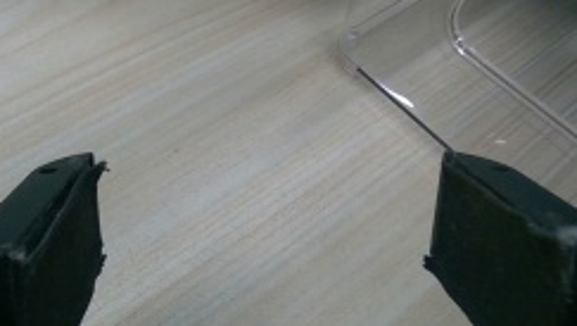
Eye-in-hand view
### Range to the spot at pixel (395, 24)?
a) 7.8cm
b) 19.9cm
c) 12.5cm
b

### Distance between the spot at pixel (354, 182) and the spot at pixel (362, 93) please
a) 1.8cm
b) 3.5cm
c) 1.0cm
b

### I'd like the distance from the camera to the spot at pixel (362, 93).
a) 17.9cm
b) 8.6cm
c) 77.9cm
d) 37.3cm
a

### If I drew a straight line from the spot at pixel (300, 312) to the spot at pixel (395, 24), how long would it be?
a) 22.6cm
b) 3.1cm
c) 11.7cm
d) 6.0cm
c

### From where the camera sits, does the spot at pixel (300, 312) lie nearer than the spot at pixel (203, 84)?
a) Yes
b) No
a

